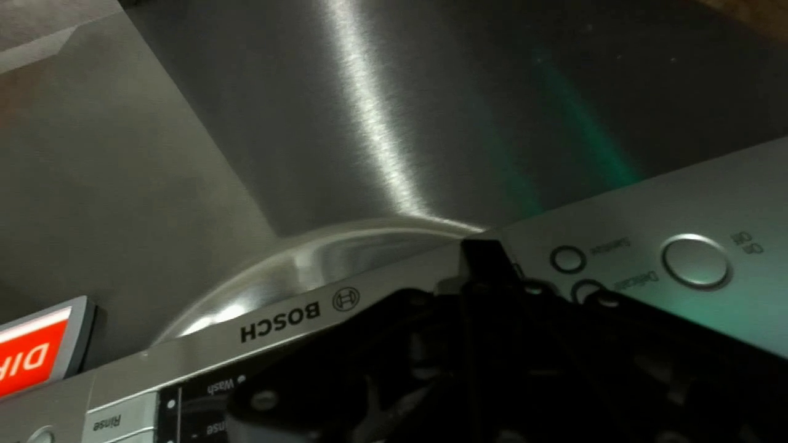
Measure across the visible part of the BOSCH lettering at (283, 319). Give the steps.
True size ≈ 3.4 cm
Edge pixels: (240, 335), (319, 308)
Size in pixels = sqrt((319 - 240)^2 + (335 - 308)^2) = 83 px
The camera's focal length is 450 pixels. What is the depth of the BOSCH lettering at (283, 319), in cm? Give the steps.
Depth = focal length * true size / size in pixels = 450 * 3.4 / 83 = 18.4 cm
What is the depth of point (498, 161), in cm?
24.2
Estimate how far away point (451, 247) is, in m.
0.190
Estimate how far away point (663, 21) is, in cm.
30.1
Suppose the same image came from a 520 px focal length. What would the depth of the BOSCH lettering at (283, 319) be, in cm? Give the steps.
Depth = focal length * true size / size in pixels = 520 * 3.4 / 83 = 21.3 cm
